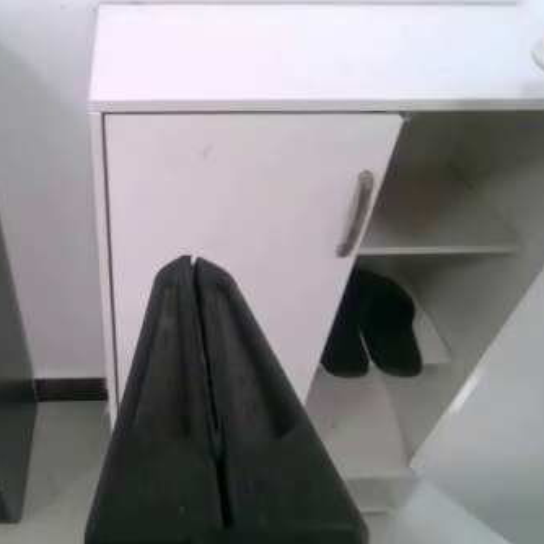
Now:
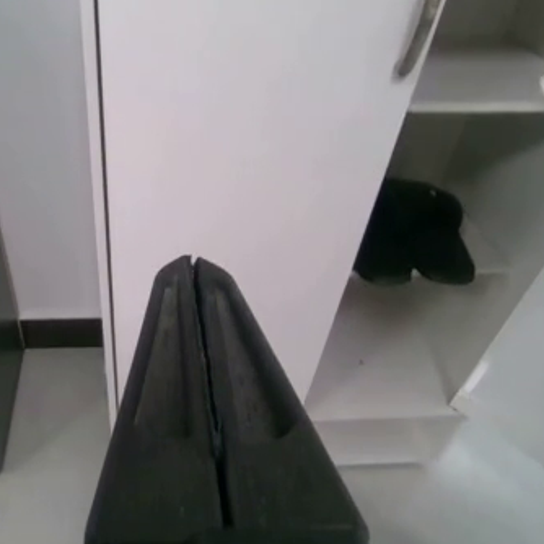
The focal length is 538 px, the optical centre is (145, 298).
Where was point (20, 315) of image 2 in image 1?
[34, 374]
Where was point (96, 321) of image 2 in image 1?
[102, 380]
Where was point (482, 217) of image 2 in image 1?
[432, 312]
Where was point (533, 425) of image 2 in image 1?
[474, 490]
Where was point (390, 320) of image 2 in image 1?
[360, 384]
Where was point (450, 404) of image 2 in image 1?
[408, 466]
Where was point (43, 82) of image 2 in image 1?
[58, 197]
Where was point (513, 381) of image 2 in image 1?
[457, 454]
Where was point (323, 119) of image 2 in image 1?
[286, 283]
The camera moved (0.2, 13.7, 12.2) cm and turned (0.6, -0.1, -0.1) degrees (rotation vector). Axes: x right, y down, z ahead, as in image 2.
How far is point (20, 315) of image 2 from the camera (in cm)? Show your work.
In image 1: (34, 374)
Lens distortion: small
With the camera's turn undone = (34, 374) rotated by (-0.6, 0.1, 0.1) degrees = (35, 380)
Disparity in y = 380 - 315 = 65 px
Pixels from centre = 380 - 298 = 82 px
Depth = (focal length * move down - pixels from centre * move ahead) / disparity = (538 * 13.7 - 82 * 12.2) / 65 = (7370.6 - 1000.4) / 65 = 6370.2 / 65 = 98.0 cm
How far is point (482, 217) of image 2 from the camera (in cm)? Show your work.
In image 1: (432, 312)
Lens distortion: small
With the camera's turn undone = (432, 312) rotated by (-0.6, 0.1, 0.1) degrees = (433, 318)
Disparity in y = 318 - 217 = 101 px
Pixels from centre = 318 - 298 = 20 px
Depth = (focal length * move down - pixels from centre * move ahead) / disparity = (538 * 13.7 - 20 * 12.2) / 101 = (7370.6 - 244) / 101 = 7126.6 / 101 = 70.6 cm
